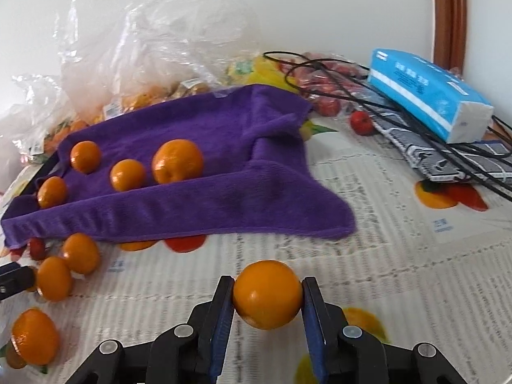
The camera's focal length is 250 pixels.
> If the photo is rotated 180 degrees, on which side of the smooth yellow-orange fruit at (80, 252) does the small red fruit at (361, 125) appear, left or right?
left
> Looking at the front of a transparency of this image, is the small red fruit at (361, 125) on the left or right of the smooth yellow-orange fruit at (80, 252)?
right
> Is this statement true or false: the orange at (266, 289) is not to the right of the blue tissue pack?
true
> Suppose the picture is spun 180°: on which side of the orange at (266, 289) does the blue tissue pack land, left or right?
left
